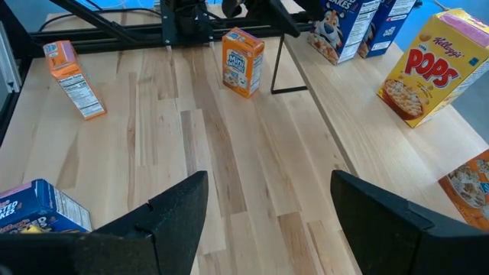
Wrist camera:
Estimate how far from the lens the blue cereal box near (384, 31) is. Measure in centimetres. Roughly is fine. Just the number.
Answer:
37
distance gripper fingertips→the orange box near (65, 67), in centimetres? Roughly is fine. Just the number.
Answer:
43
How much should the hand move in the plane perpendicular to the gripper's axis to point right at the yellow cereal box near (444, 61), in centimetres? Roughly is fine.
Answer:
right by 20, then up by 4
How much should the claw move across and up or down to aim at the blue cereal box near (384, 31), in centimetres? Roughly is fine.
Answer:
right by 19, then up by 8
Determine if the end effector, advanced 30 cm along its pointing direction, would still be short of the yellow cereal box near (444, 61).
Answer:
no
